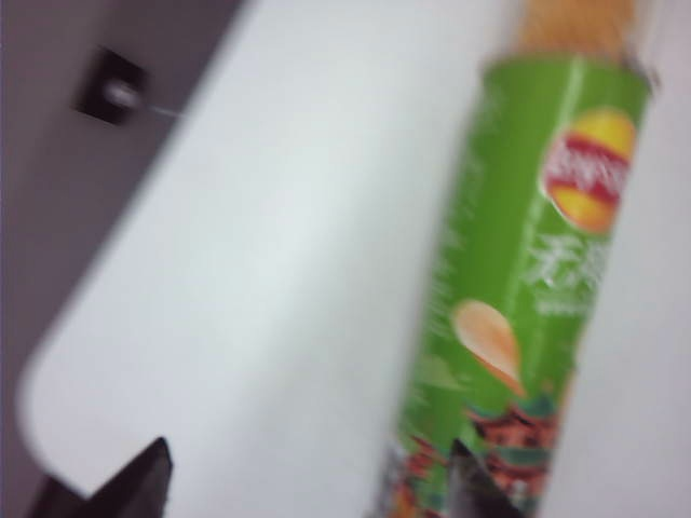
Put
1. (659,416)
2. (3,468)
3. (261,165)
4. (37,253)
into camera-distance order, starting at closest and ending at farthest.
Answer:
1. (659,416)
2. (261,165)
3. (37,253)
4. (3,468)

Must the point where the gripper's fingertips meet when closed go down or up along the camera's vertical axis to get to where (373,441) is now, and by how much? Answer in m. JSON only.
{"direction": "down", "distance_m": 0.054}

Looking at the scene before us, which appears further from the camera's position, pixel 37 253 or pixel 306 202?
pixel 37 253

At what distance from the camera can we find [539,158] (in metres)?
0.170

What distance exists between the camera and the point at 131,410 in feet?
0.909

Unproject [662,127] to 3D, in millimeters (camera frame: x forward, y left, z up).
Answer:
(222, -138, 60)

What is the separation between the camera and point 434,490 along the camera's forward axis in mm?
178

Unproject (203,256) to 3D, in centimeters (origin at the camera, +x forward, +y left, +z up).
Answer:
(27.0, 8.3, 0.2)

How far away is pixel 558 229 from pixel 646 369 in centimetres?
10.1

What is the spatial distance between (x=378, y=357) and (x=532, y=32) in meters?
0.160

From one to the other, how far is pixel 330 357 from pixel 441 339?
0.084m

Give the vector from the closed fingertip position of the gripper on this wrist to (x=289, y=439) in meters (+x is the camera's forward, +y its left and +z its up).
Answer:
(0.162, 0.025, -0.056)

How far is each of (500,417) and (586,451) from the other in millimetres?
86

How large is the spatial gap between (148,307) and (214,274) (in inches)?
1.73

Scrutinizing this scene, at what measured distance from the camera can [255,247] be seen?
0.264 m

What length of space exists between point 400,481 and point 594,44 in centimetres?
18.1

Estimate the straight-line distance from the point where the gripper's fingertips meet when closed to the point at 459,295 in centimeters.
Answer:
10.1

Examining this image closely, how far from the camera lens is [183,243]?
0.273 meters

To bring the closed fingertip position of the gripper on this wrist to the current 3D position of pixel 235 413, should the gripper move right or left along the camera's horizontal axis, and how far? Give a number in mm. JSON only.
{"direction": "left", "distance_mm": 54}

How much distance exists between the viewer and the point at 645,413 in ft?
0.724

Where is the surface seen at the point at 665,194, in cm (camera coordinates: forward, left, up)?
(22.0, -13.9, 2.9)

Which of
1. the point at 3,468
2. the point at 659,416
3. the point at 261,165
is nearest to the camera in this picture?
the point at 659,416

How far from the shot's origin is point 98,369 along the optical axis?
11.11 inches

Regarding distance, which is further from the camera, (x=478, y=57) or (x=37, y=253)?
(x=37, y=253)

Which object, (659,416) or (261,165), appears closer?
(659,416)

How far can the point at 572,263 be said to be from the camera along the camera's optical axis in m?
0.168

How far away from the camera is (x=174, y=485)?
27.0 centimetres
